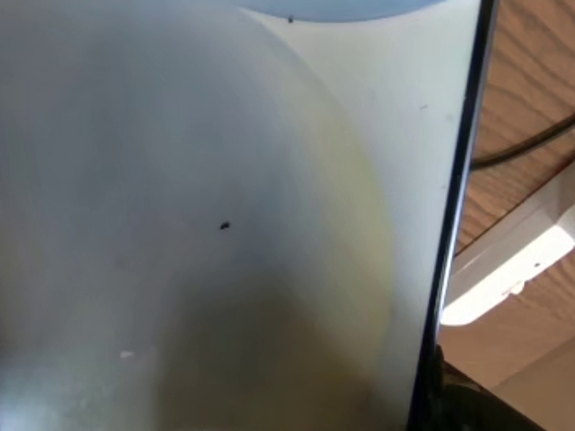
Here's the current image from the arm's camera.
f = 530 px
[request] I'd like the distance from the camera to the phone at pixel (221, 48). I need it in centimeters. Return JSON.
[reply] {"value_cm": 7.4}
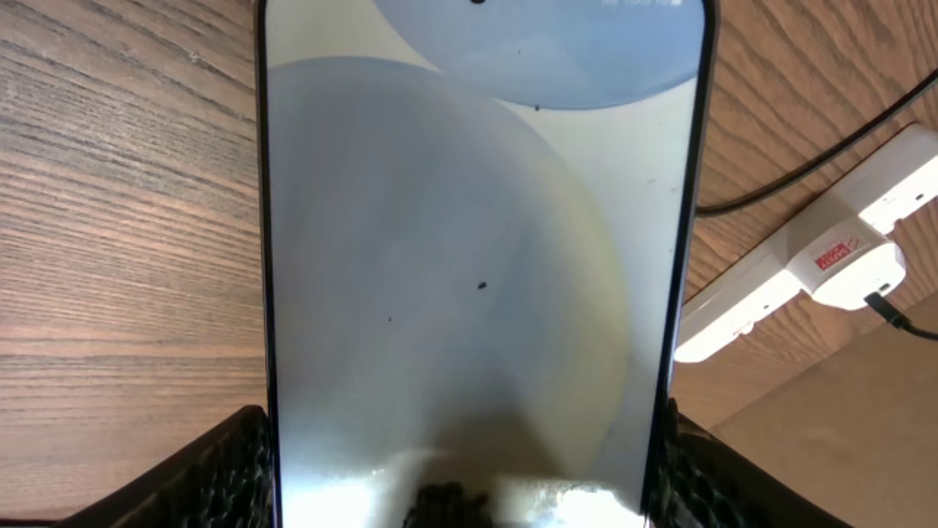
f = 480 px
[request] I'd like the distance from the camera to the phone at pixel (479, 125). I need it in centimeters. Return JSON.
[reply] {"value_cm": 7.5}
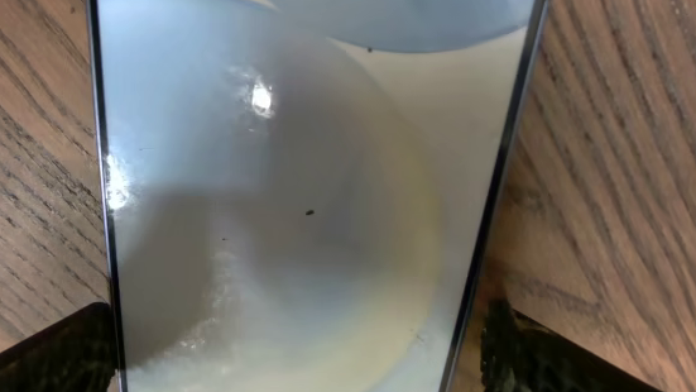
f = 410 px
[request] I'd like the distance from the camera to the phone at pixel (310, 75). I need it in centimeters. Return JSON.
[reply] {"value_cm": 7.9}
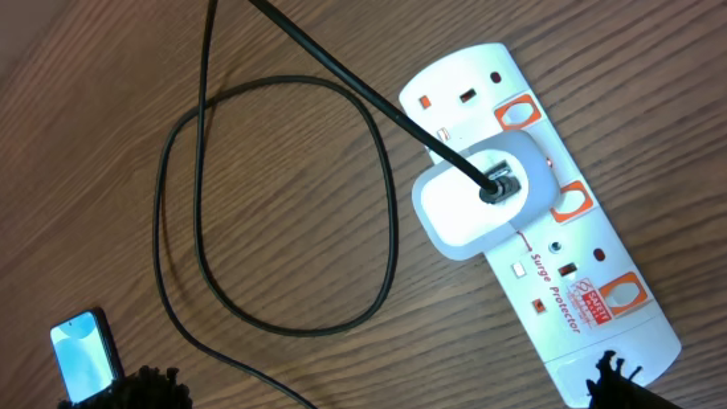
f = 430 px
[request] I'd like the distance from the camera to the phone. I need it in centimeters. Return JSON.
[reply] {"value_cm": 39.8}
